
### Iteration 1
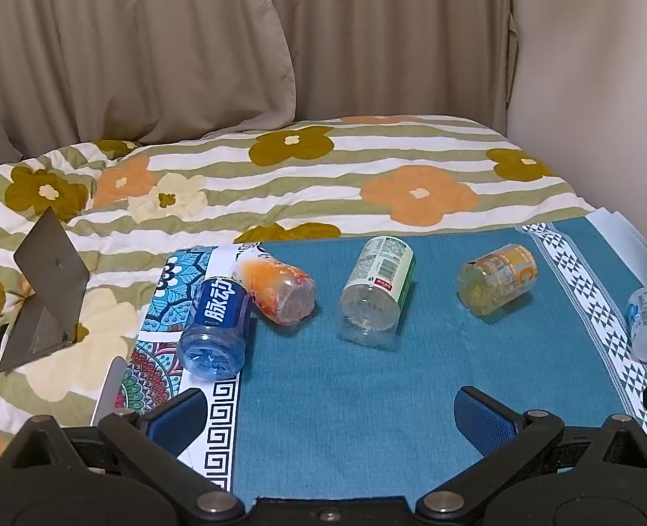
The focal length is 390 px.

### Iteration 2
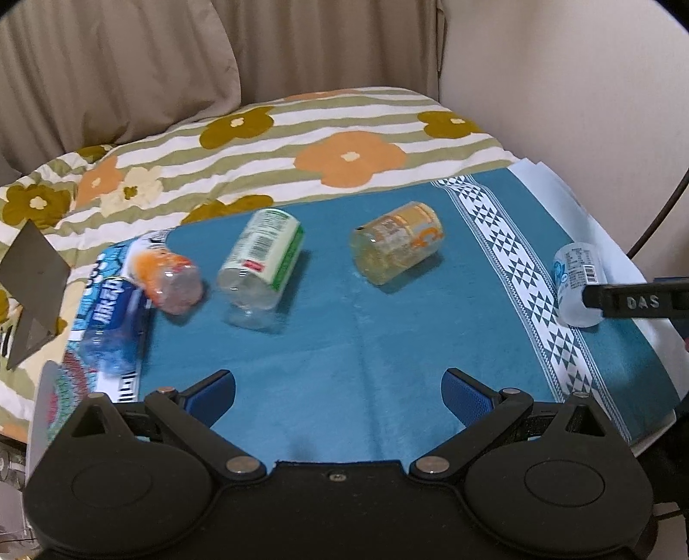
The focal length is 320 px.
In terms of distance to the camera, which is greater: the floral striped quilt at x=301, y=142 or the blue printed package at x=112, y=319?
floral striped quilt

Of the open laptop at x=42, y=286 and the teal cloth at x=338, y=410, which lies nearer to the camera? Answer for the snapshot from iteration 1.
teal cloth

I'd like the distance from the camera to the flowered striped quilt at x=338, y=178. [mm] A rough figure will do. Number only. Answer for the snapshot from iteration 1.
1010

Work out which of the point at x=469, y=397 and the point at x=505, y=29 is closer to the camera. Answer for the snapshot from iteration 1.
point at x=469, y=397

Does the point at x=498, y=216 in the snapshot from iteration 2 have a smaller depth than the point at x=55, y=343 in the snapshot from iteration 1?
yep

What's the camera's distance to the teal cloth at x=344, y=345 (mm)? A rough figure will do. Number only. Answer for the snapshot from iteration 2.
283

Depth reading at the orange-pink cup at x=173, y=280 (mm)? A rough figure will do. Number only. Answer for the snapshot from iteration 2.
276

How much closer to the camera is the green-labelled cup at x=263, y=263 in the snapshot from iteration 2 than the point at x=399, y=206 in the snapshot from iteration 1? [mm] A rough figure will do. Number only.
633

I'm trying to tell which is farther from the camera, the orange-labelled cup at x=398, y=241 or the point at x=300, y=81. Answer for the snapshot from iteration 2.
point at x=300, y=81

